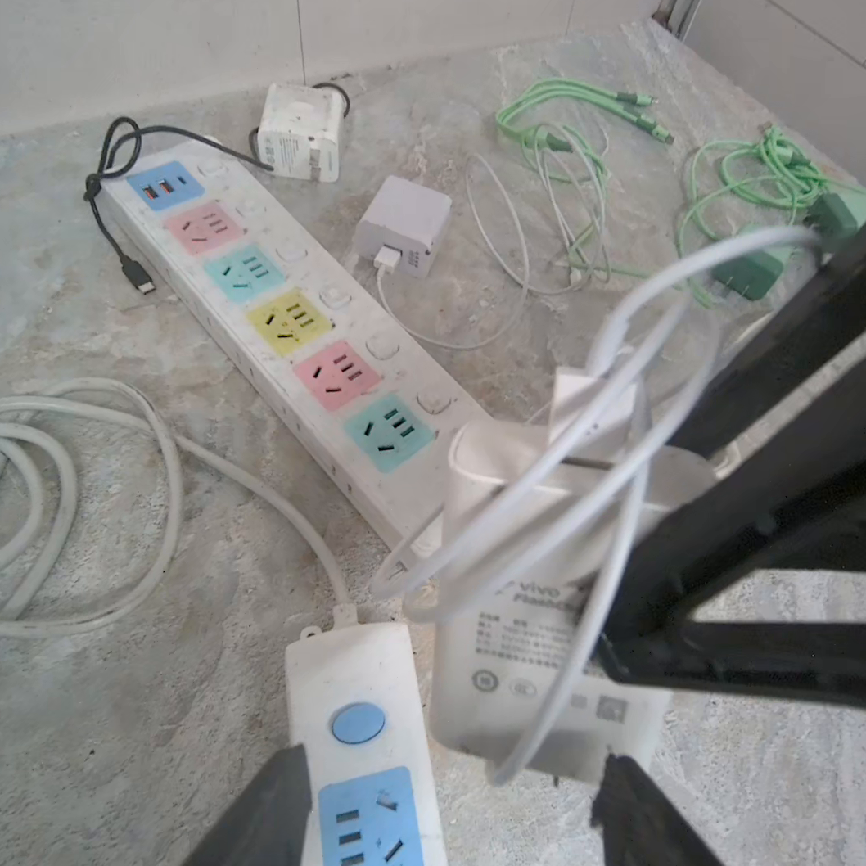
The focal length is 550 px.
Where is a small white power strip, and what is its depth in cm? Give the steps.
Pixel: (368, 402)
Edge pixels: (241, 371), (352, 277)
Size in the image = √((352 − 241)² + (371 − 277)²) = 145 px
Physical size ≈ 8.1 cm
Depth = focal length × physical size / size in the image = 550 × 8.1 / 145 = 30.7 cm
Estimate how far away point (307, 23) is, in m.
0.46
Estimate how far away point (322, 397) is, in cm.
28.1
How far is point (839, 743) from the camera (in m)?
0.27
